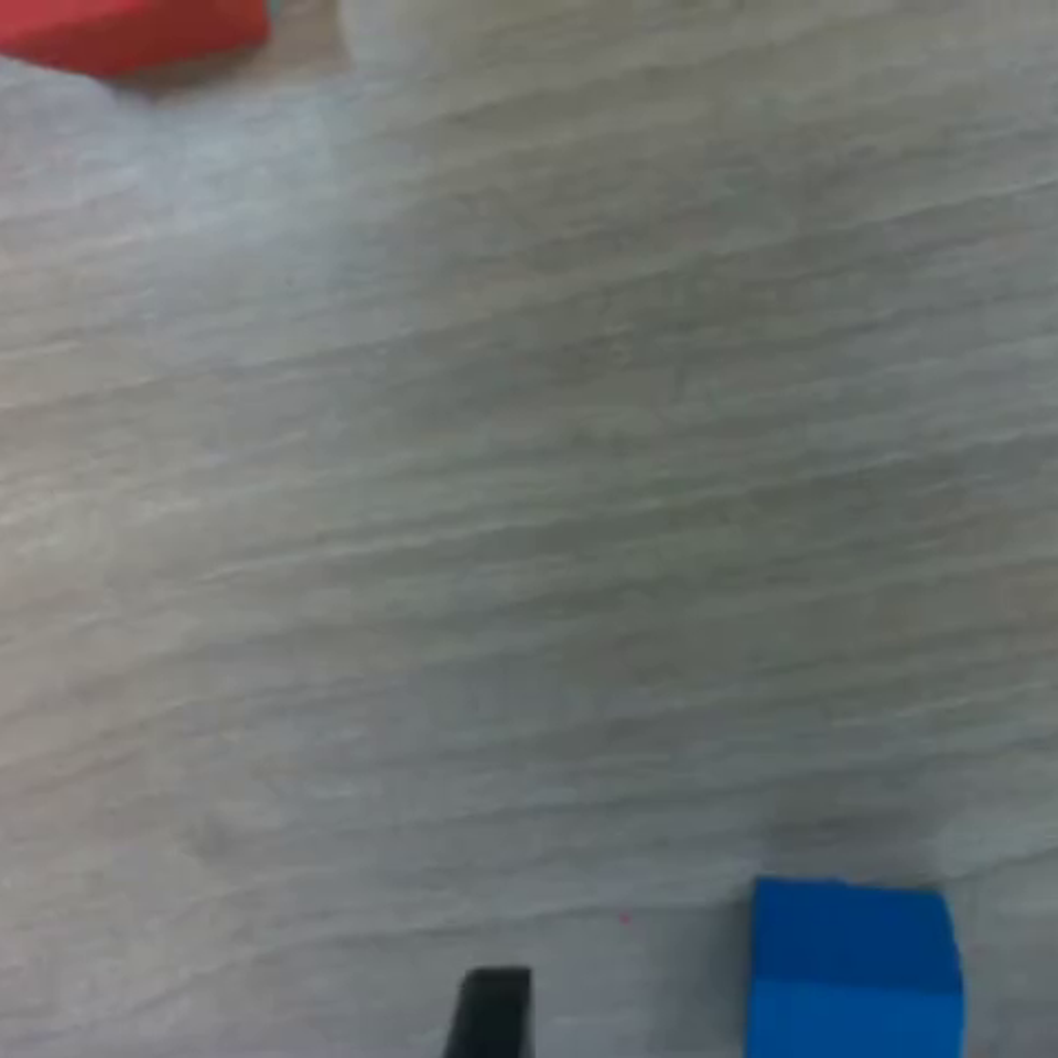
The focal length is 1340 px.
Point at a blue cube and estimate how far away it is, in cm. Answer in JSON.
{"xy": [858, 979], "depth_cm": 15.9}
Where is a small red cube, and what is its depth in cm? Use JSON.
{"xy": [100, 38], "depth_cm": 15.3}
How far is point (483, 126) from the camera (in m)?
0.168
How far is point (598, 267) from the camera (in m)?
0.170
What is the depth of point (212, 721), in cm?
18.8
